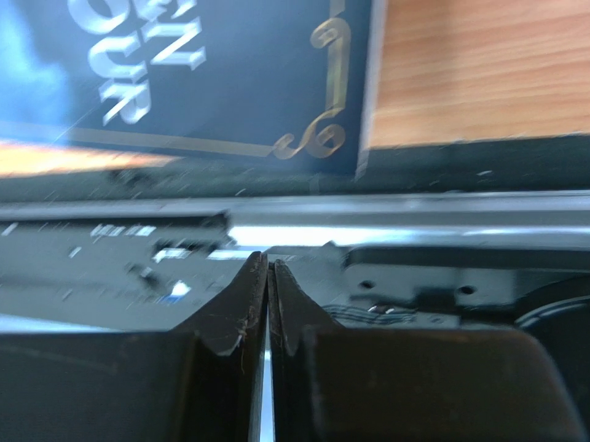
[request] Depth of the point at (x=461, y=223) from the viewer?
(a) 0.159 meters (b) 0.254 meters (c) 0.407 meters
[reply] (a)
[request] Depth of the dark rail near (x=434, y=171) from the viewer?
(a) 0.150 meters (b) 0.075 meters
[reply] (a)
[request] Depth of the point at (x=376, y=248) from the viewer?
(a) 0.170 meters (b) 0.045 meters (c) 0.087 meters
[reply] (a)
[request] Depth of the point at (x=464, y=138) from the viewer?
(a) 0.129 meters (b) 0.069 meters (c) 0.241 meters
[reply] (a)
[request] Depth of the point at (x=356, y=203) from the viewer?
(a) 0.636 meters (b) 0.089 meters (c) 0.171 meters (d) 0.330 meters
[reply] (c)
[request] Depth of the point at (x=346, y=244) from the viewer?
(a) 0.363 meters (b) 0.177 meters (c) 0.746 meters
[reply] (b)
